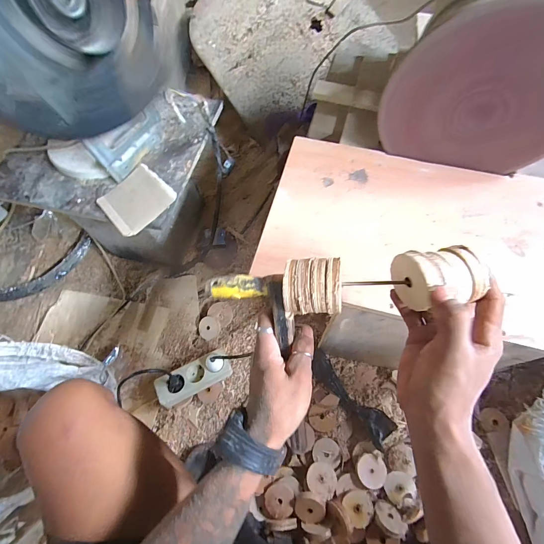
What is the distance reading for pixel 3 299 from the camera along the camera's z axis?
0.854 metres

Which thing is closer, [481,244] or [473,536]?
[473,536]

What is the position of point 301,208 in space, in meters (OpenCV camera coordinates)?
(0.046, -0.100, 0.470)

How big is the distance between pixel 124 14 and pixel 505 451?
908 mm

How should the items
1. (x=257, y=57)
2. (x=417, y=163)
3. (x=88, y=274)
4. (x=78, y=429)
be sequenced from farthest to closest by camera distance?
(x=257, y=57) > (x=88, y=274) > (x=417, y=163) > (x=78, y=429)

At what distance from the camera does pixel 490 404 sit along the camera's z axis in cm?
61.6

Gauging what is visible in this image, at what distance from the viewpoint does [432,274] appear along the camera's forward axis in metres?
0.246

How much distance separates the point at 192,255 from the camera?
0.857 m

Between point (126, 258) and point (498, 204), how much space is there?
0.871m

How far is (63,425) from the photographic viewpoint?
1.076 feet

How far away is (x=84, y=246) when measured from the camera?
34.61 inches

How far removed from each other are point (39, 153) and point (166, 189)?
0.320m

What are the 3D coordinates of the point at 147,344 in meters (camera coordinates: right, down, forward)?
(-0.301, 0.177, 0.728)

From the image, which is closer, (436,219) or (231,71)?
(436,219)

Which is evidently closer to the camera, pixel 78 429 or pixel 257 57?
pixel 78 429

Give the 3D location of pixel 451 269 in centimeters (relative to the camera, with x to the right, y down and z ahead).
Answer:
(14.9, -0.2, 24.9)

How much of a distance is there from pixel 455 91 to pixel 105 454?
2.089 ft

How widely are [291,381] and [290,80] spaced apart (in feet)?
3.518

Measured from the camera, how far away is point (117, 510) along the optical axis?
12.33 inches

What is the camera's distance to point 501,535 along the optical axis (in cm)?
21.8

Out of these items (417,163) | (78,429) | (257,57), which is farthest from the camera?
(257,57)

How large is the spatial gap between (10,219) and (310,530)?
120.0cm

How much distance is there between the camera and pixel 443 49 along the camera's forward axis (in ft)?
1.257
